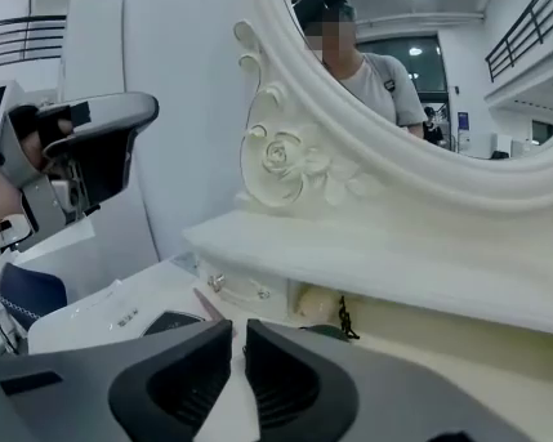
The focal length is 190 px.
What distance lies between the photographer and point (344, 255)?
0.647 feet

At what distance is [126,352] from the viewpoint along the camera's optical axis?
0.051 meters

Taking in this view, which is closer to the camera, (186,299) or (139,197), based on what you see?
(186,299)

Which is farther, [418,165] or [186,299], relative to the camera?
[186,299]

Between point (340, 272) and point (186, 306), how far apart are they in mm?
213

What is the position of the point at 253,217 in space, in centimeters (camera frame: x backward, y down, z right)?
(-33.0, -0.7, -3.9)

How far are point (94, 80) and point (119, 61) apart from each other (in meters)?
0.145

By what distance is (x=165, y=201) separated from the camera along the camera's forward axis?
24.96 inches

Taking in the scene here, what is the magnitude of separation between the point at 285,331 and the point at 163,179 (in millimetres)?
672

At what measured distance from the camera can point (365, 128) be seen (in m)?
0.206

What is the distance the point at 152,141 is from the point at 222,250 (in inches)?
23.06

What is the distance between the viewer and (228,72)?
31.1 centimetres

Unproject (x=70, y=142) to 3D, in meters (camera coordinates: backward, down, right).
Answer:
(-0.094, -0.063, -0.155)

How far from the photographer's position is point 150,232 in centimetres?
79.7

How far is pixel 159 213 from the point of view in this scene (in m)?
0.697

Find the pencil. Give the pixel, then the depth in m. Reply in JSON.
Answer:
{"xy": [206, 303], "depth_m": 0.245}

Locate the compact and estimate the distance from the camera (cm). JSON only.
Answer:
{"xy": [168, 321], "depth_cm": 19.4}

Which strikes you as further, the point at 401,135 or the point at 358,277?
the point at 401,135

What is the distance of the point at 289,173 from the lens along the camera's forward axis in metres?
0.279
